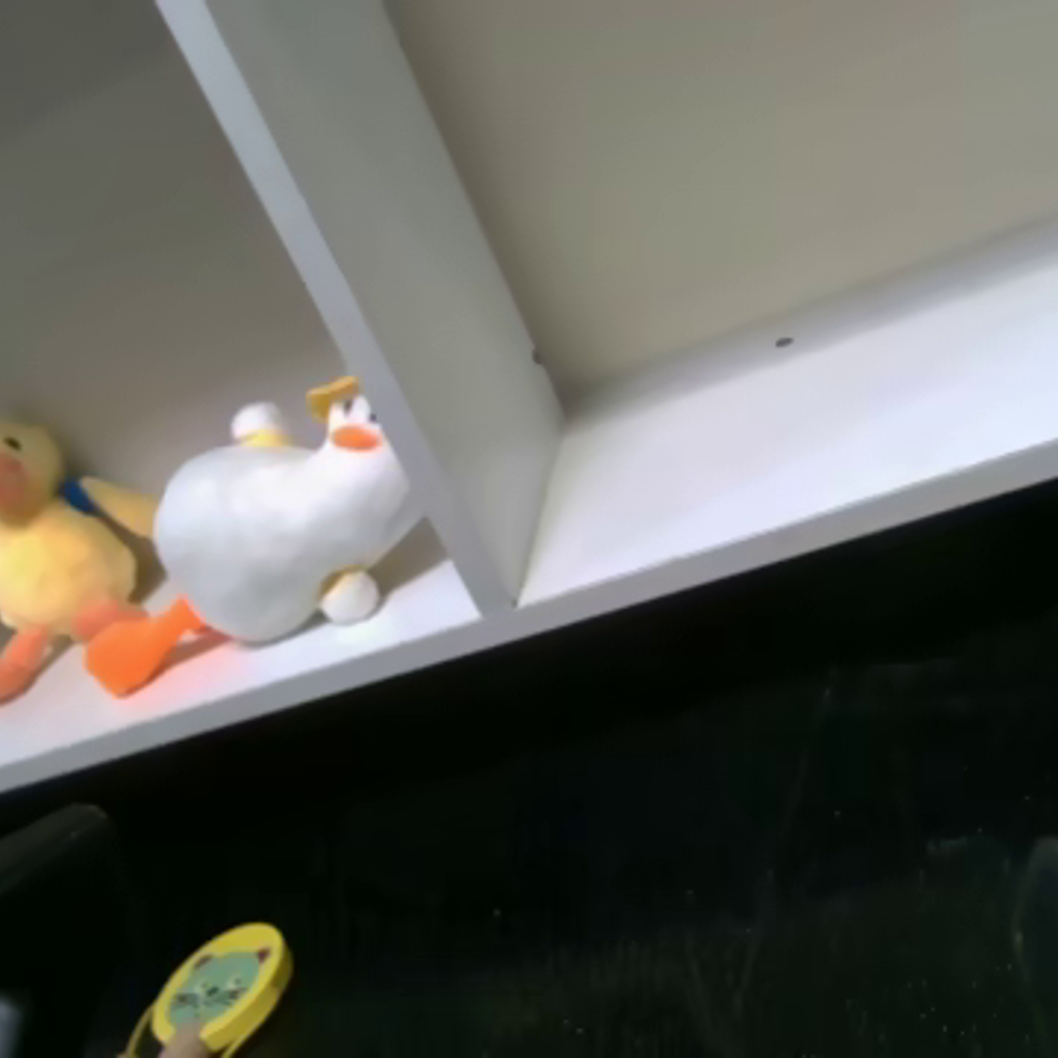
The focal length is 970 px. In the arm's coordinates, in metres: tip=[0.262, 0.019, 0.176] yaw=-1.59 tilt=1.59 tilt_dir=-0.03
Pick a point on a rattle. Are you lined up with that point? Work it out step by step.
Rattle: pixel (218, 988)
Where the gripper would land if it went straight down: below the image
Error right in the image ≈ -0.210 m
Error up in the image ≈ 0.151 m
Image right, in the arm's axes = (cos(yaw), sin(yaw)) = (cos(-1.59), sin(-1.59)) = (-0.019, -1.000)
Image up, in the arm's axes = (-sin(yaw), cos(yaw)) = (1.000, -0.019)
Move = error right × image right + error up × image up = -0.210 × (-0.019, -1.000) + 0.151 × (1.000, -0.019) = (0.155, 0.207) m
Target = tip + move = (0.262, 0.019) + (0.155, 0.207) = (0.417, 0.226) m
Distance to move = √(0.155² + 0.207²) = 0.259 m
Lined up (within 0.02 m)? 0.259 ≥ 0.02, so no
